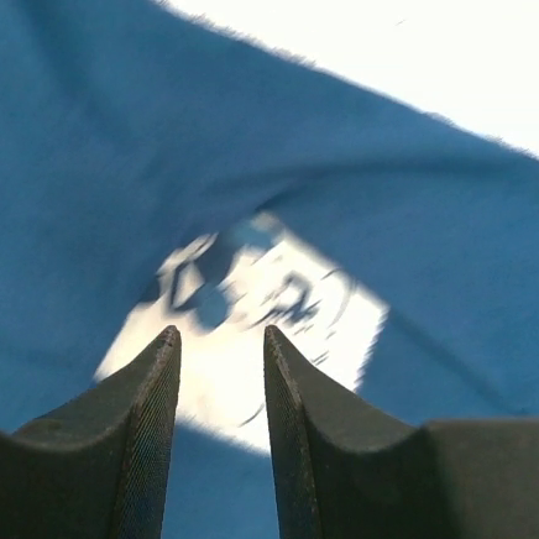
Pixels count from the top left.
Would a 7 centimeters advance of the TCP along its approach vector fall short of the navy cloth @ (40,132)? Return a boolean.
True
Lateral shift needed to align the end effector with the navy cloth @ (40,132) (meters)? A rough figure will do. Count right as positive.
-0.09
